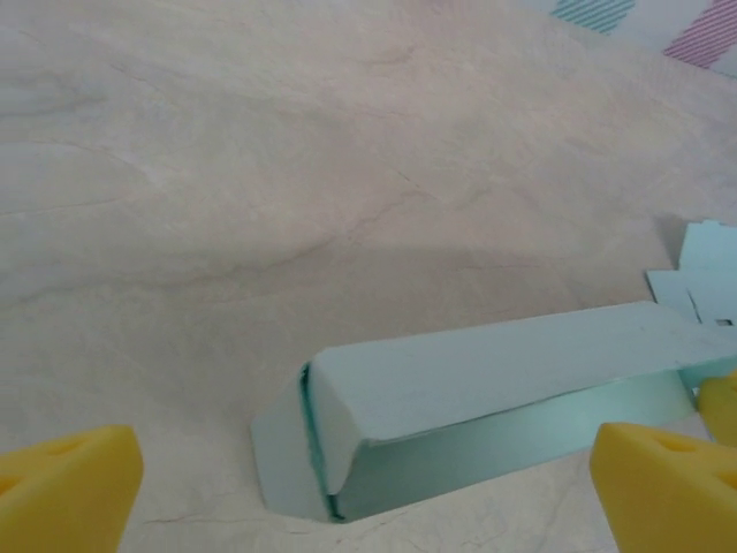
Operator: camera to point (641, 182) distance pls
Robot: Approximately 407mm.
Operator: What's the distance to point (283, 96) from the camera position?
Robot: 305mm, roughly.
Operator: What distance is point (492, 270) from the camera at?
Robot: Roughly 302mm.
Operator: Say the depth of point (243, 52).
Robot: 309mm.
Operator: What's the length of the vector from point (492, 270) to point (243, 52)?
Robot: Looks like 226mm.
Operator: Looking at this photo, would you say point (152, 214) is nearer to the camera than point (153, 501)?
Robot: no
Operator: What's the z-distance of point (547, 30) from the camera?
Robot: Somewhere near 467mm.
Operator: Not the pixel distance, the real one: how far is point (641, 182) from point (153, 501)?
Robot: About 444mm apart.
